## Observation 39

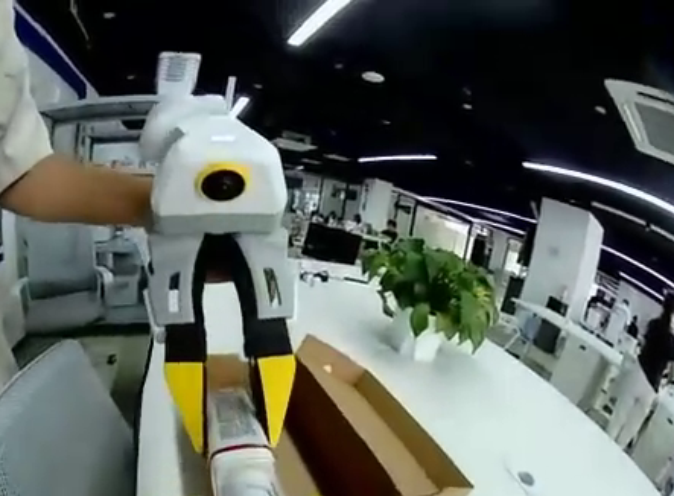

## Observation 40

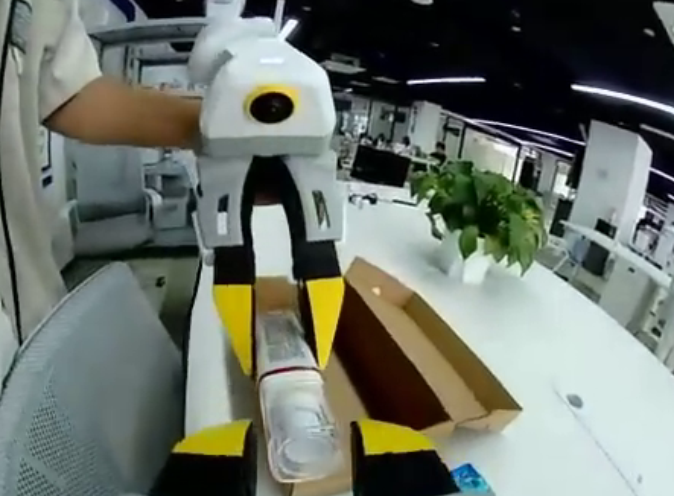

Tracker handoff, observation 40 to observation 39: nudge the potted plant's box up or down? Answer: Down.
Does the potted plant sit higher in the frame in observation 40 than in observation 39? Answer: Yes.
